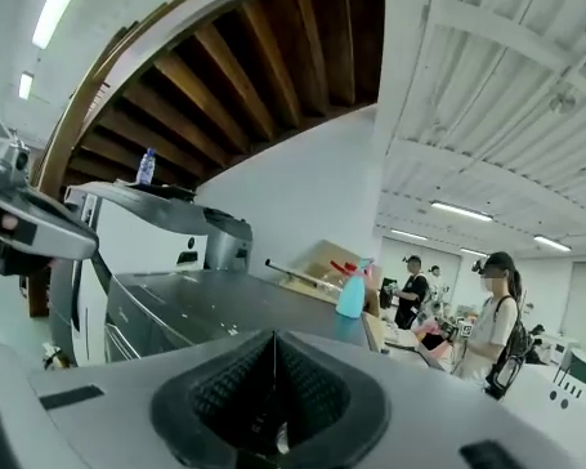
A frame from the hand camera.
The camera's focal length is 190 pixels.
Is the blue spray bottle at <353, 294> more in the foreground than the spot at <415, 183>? yes
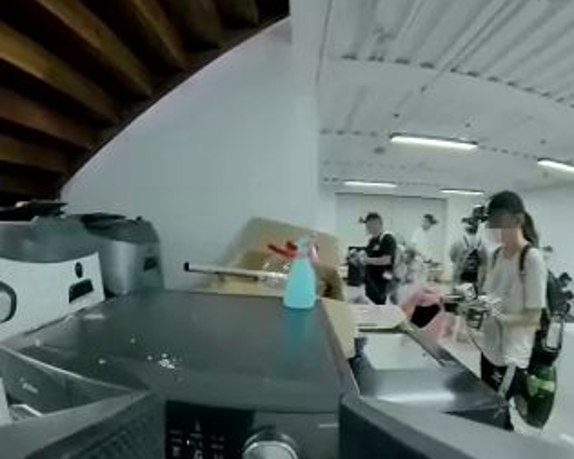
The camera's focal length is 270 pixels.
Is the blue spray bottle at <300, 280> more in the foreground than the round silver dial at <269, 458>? no
